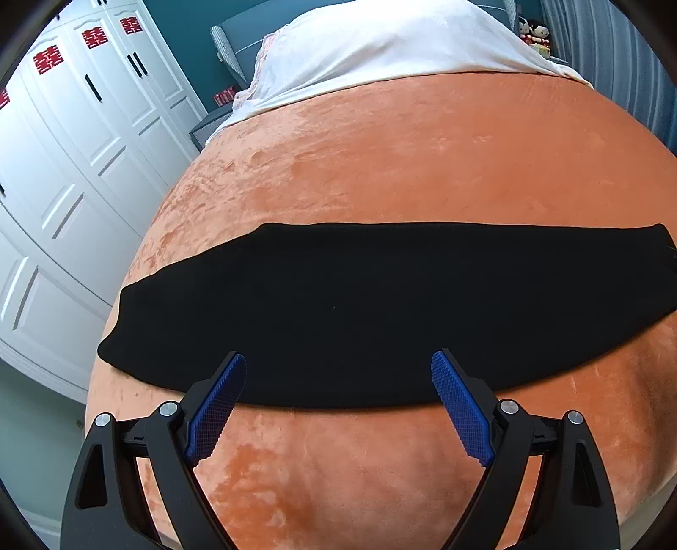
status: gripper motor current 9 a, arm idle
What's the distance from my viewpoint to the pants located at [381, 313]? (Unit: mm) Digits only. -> 237
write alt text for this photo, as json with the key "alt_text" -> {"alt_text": "a gripper's two blue-padded fingers over a bed with an orange cover, with a long piece of black fabric laid across it"}
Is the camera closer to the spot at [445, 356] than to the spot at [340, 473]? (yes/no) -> Yes.
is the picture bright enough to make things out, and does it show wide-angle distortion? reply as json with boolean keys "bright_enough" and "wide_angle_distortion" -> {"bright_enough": true, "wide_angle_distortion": true}
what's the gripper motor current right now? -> 9 a
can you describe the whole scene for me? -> it's a bedroom seen from above a bed with a fuzzy orange cover, where a long black piece of fabric that looks like folded pants is laid out. a white cloth is draped at the head of the bed, with white wardrobe doors on the left and a blue-grey curtain on the right. two gripper fingers with blue pads reach in from the bottom.
